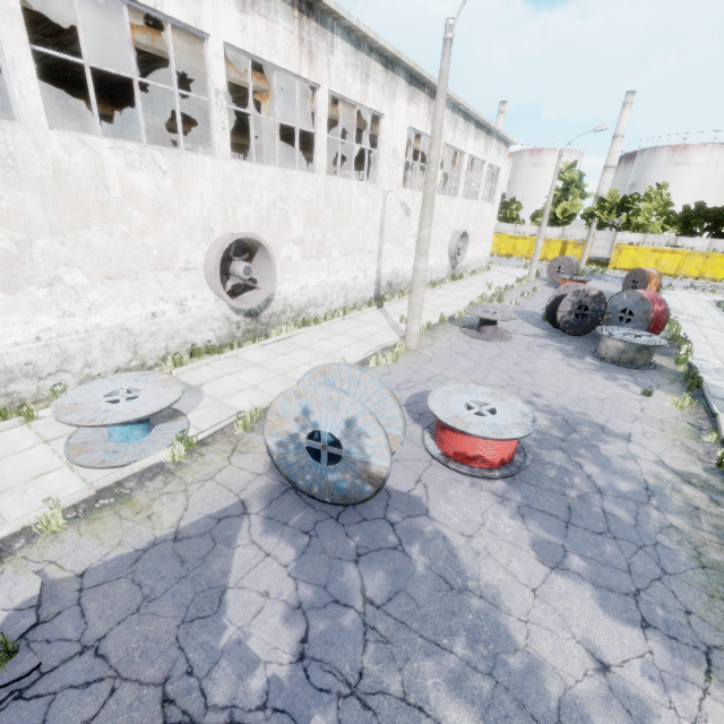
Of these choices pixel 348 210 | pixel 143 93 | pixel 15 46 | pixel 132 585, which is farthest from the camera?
pixel 143 93

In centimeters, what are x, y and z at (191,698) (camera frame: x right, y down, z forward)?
(-162, 319, 344)

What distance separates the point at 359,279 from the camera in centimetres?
1670

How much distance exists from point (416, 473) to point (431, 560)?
1777 mm

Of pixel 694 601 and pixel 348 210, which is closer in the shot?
pixel 694 601

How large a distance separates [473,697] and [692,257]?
45979 millimetres

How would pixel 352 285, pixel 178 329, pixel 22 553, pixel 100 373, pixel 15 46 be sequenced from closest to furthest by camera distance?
1. pixel 22 553
2. pixel 15 46
3. pixel 100 373
4. pixel 178 329
5. pixel 352 285

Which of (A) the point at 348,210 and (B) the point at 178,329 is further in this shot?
(A) the point at 348,210

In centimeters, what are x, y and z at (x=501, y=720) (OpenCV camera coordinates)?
(132, 339, 343)

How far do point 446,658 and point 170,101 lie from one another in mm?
24101

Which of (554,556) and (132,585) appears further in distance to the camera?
(554,556)

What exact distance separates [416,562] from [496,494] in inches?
81.8

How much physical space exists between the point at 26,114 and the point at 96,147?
112cm

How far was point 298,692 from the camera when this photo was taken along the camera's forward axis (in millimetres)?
3525

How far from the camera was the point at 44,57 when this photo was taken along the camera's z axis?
1697 cm

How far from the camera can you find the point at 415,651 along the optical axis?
393cm

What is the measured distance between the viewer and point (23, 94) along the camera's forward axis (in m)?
6.50

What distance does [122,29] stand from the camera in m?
9.63

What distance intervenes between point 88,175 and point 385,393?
773 centimetres

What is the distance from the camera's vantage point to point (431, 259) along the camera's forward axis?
74.1ft

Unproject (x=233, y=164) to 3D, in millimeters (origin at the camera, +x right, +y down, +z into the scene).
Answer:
(-3597, -5530, 10141)

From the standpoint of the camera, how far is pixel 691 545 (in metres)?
5.47

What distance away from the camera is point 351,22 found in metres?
11.7
